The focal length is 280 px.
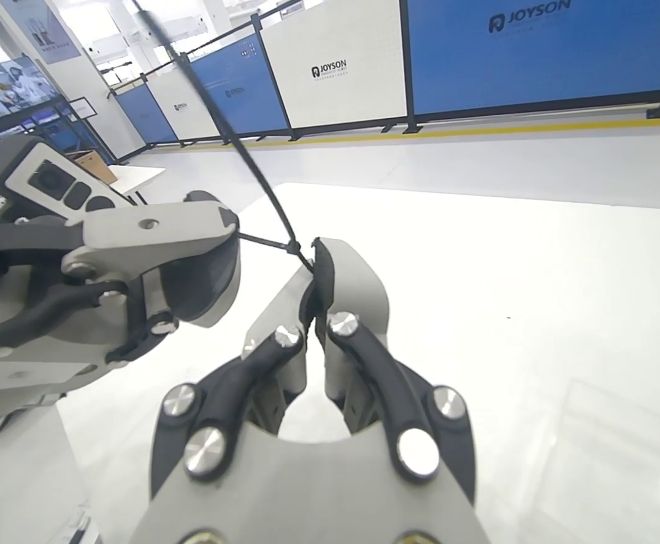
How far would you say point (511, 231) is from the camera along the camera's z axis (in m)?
0.350

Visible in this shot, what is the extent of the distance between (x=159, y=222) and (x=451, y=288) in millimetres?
301

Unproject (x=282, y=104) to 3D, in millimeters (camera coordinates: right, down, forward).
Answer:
(-438, -1571, 2467)

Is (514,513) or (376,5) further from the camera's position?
(376,5)

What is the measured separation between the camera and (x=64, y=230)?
0.104 meters

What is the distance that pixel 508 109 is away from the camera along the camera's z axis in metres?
1.575

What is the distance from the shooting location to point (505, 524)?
18.9 centimetres

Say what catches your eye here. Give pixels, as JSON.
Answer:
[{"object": "black zip tie", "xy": [294, 245]}]

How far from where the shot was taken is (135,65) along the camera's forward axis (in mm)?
3845

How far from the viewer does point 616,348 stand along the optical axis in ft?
0.766

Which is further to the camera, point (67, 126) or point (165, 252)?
point (67, 126)

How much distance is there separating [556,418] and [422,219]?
0.281 metres

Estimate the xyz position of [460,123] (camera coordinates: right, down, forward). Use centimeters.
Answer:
(86.6, -98.9, 172.4)

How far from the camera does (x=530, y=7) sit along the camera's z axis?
1.231 metres

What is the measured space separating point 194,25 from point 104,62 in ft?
4.519

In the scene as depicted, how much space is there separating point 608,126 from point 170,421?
204.7 cm

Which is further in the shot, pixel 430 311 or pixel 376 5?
pixel 376 5

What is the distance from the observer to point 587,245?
0.998 ft
